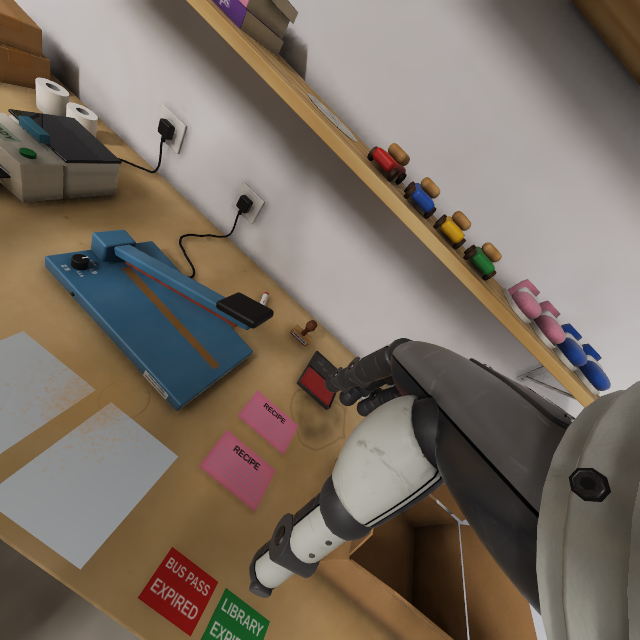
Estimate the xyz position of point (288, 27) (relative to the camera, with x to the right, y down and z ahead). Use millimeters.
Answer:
(-67, -618, 548)

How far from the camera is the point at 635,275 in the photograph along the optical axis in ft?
1.80

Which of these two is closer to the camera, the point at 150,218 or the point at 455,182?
the point at 455,182

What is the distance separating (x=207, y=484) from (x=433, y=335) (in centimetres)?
66.4

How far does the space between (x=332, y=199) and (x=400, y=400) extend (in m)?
0.70

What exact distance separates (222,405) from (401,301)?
54.0 cm

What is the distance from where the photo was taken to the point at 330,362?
0.79 meters

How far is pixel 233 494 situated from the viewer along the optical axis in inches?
17.63

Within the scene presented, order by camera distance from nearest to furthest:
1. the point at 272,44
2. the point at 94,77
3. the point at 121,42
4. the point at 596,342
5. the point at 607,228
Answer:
the point at 272,44 < the point at 607,228 < the point at 596,342 < the point at 121,42 < the point at 94,77

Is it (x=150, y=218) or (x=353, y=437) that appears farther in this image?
(x=150, y=218)

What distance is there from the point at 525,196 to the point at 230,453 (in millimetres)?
789

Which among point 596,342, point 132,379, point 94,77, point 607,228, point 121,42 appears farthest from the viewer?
point 94,77

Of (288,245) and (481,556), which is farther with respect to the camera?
(288,245)

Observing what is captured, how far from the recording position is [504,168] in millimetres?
537

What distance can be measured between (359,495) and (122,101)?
1.13m

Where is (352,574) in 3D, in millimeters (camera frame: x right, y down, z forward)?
(51, 398, 405)

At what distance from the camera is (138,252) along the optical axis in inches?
19.85

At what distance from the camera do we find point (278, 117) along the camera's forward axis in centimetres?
63.5

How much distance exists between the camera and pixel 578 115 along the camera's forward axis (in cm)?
46.9

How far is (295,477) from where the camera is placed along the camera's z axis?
53.2cm

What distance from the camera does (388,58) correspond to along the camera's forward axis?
20.40 inches

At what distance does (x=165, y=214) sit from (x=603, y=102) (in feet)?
3.20

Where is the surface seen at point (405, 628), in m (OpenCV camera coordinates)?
(0.145, 0.523, 0.439)
